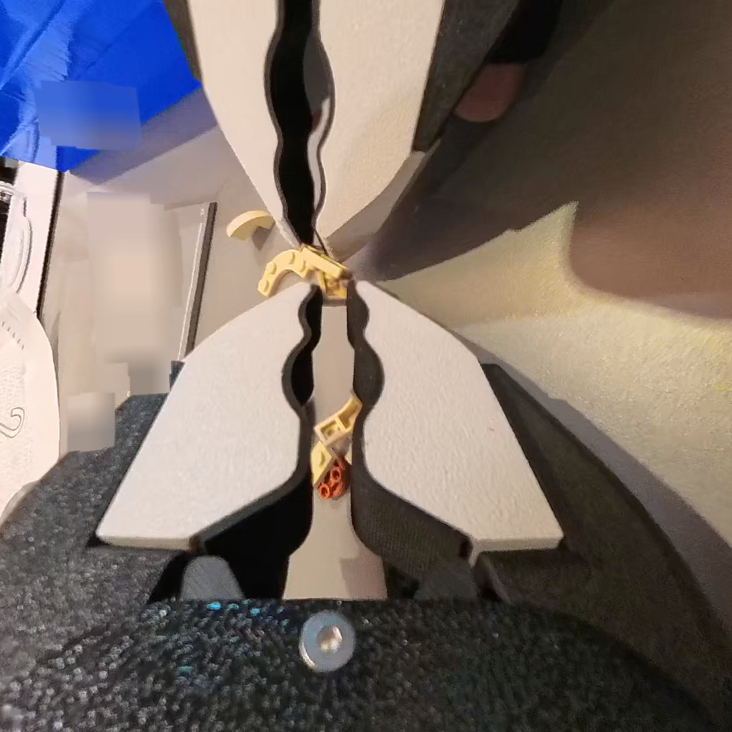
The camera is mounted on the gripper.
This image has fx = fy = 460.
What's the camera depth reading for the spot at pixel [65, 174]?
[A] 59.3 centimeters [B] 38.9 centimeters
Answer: B
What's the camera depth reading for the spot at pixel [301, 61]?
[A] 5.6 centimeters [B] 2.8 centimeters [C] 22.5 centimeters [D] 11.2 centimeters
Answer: D
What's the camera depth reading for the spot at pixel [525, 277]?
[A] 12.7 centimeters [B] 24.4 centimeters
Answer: A
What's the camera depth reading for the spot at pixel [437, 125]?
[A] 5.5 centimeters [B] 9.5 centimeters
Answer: B
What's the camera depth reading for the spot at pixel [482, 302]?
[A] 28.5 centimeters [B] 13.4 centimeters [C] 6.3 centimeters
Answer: B
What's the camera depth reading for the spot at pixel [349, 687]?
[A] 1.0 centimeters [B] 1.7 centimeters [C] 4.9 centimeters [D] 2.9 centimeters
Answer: C
